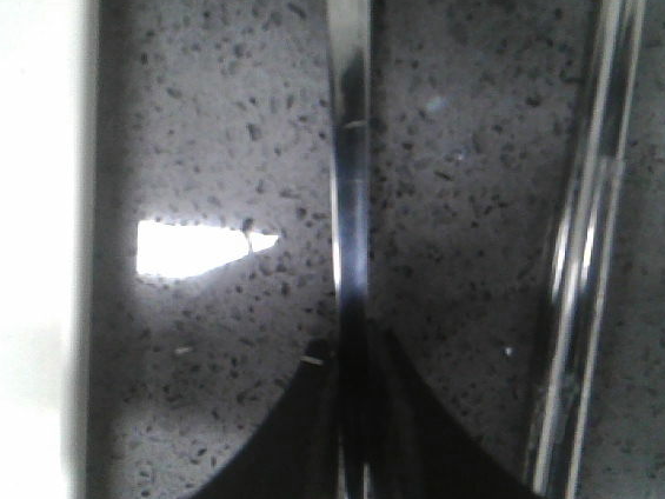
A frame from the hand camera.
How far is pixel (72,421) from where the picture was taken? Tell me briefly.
Approximately 12.6 centimeters.
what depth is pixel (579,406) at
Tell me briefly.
Roughly 12.8 centimeters.
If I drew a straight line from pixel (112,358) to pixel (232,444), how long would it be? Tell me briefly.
They're about 3.2 centimeters apart.
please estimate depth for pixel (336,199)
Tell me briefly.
Roughly 11.8 centimeters.
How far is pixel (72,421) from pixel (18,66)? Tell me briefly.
roughly 7.3 centimeters
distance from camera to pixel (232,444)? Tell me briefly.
It's about 13.2 centimeters away.
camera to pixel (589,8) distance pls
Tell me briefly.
11.1 centimeters from the camera.
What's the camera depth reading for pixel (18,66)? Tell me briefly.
Close to 11.2 centimeters.
